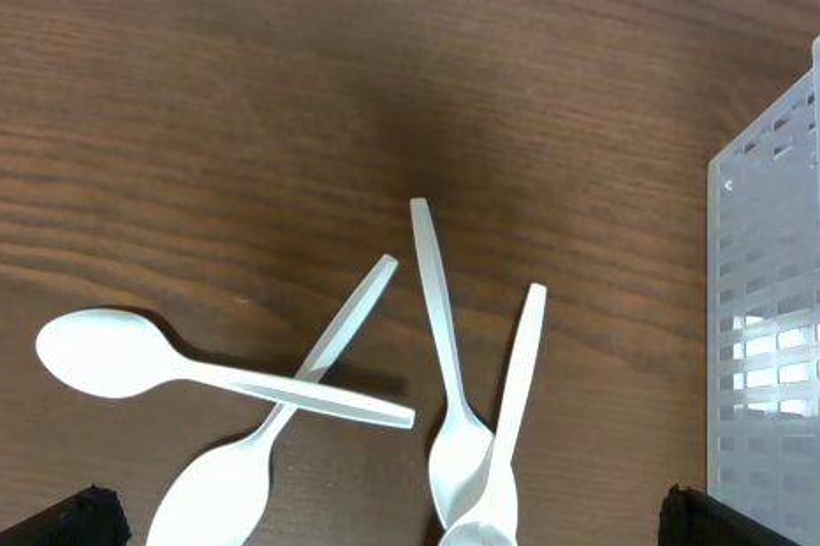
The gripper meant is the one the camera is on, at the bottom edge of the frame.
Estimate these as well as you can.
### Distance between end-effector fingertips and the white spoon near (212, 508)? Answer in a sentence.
From the end effector fingertips to the white spoon near (212, 508) it is 160mm.

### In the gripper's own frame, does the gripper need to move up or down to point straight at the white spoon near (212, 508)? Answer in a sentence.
In the gripper's frame, the vertical direction toward the white spoon near (212, 508) is down.

